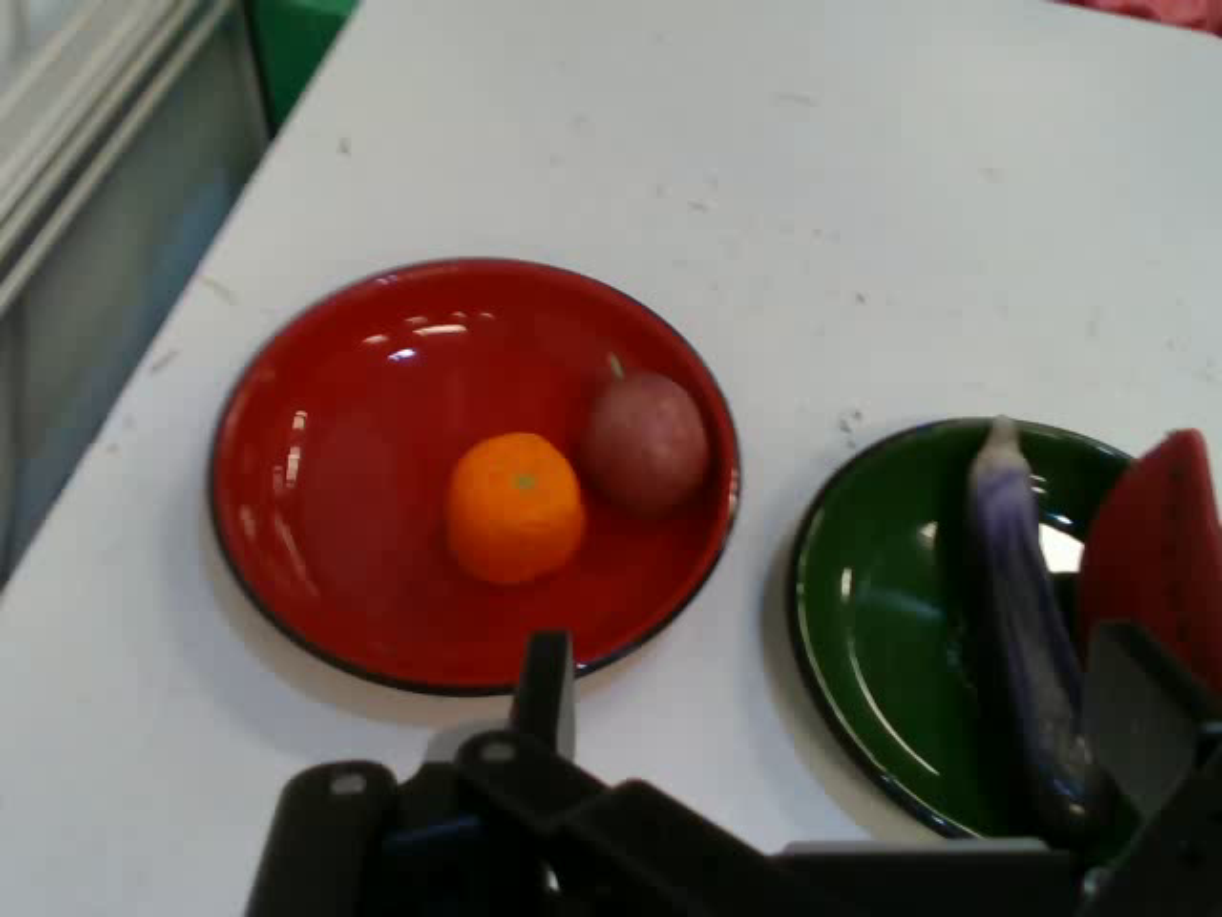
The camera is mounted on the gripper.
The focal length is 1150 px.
Which of the orange fruit at <512, 505> or the red plate at <327, 480> would be the wrong answer to 'which is bigger in real life?' Answer: the orange fruit
In a smallest-to-largest lineup, would putting the red plate at <327, 480> before the orange fruit at <512, 505> be a mistake? Answer: yes
Which of the dark red fruit at <648, 446> or the eggplant has the larger y coordinate if y increases upward in the image? Answer: the dark red fruit
A vertical partition drawn in the image halfway between the dark red fruit at <648, 446> and the eggplant splits the picture in two. Which part holds the dark red fruit at <648, 446>: left or right? Answer: left
If you stuck a marker halfway between the dark red fruit at <648, 446> and the eggplant, which side of the marker would the dark red fruit at <648, 446> be on, right or left? Answer: left
